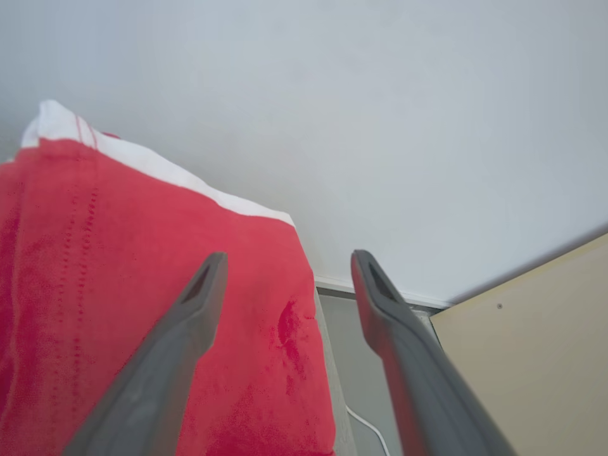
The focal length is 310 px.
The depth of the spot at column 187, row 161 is 0.386 m.
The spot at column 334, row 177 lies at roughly 0.442 m from the camera.
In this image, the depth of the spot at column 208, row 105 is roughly 0.341 m.
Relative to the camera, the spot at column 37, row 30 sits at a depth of 0.266 m.
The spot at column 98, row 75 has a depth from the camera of 0.301 m.
